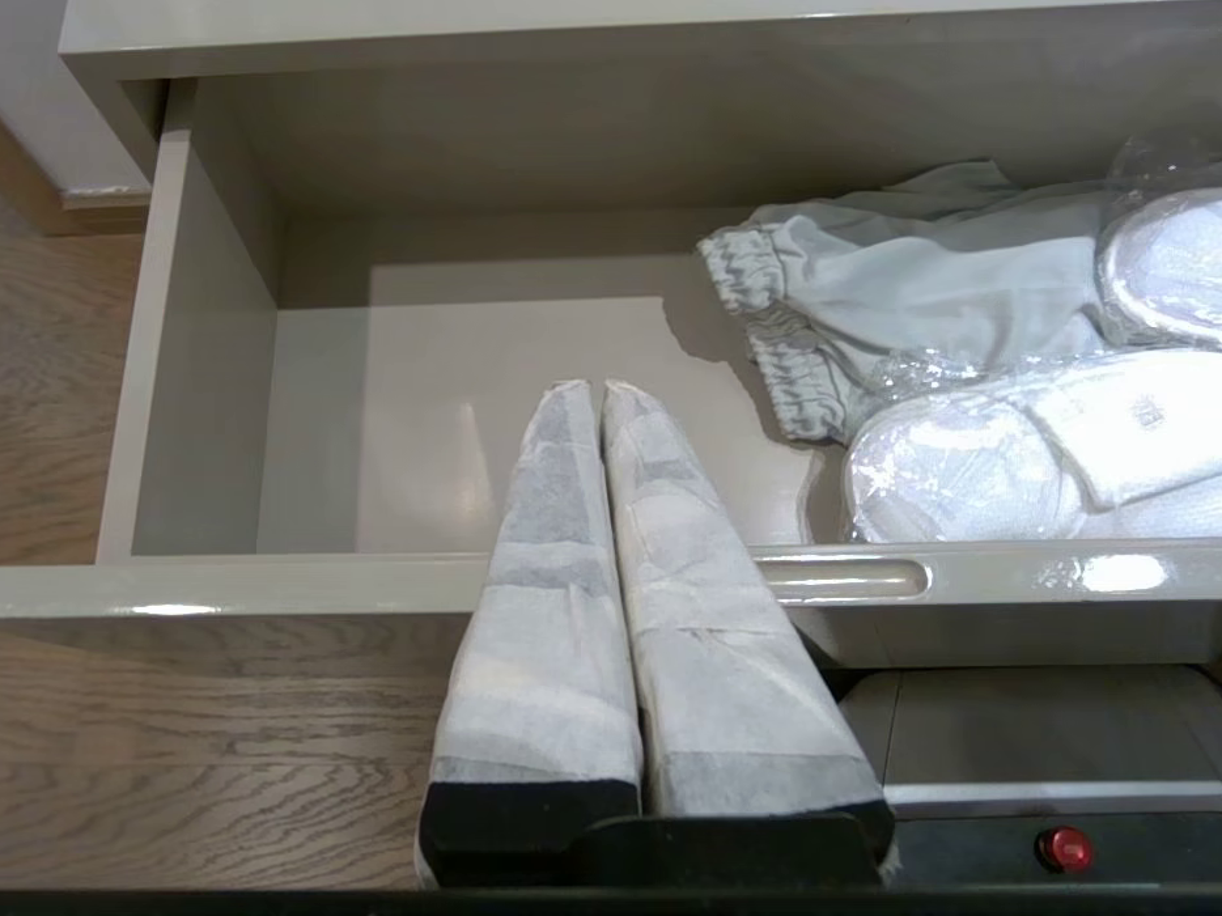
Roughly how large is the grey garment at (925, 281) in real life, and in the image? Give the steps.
True size ≈ 22.4 cm
Endpoints: (750, 344), (1099, 220)
Size in the image = √((1099 - 750)² + (344 - 220)²) = 370 px
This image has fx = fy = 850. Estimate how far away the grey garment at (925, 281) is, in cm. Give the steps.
Distance = focal length · true size / size in the image = 850 · 22.4 / 370 = 51.5 cm
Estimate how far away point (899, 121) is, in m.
0.489
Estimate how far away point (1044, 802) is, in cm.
58.9
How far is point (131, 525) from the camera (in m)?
0.369
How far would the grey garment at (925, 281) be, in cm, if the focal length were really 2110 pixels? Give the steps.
Distance = focal length · true size / size in the image = 2110 · 22.4 / 370 = 127.7 cm
